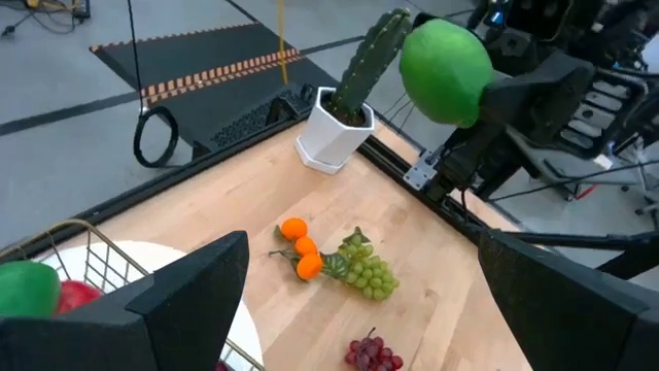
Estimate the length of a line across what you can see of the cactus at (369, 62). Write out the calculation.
Physical size ≈ 5.9 cm
Edge pixels: (355, 53), (383, 71)
Apparent size = √((383 - 355)² + (71 - 53)²) = 33 px
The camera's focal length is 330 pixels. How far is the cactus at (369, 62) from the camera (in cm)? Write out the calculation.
Distance from the camera = focal length · physical size / apparent size = 330 · 5.9 / 33 = 59.0 cm
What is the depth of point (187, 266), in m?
0.077
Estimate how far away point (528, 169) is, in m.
1.110
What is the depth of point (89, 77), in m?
1.806
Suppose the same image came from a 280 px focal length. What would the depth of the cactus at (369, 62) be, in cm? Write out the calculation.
Distance from the camera = focal length · physical size / apparent size = 280 · 5.9 / 33 = 50.1 cm
